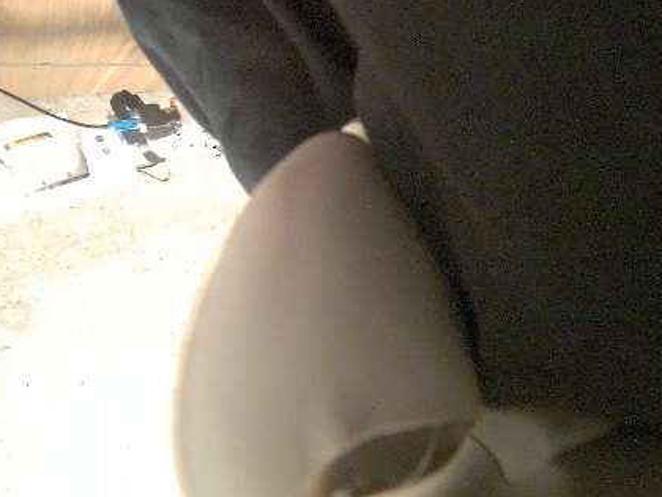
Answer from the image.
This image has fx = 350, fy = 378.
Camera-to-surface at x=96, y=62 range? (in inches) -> 27.0 inches
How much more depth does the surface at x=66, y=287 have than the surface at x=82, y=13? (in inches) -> 11.6 inches
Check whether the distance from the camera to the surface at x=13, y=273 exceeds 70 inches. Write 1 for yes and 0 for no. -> 0
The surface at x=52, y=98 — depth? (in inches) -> 32.1 inches
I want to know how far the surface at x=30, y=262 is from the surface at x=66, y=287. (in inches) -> 2.6 inches
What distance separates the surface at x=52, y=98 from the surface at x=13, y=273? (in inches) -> 12.4 inches
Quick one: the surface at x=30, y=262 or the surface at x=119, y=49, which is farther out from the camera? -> the surface at x=30, y=262
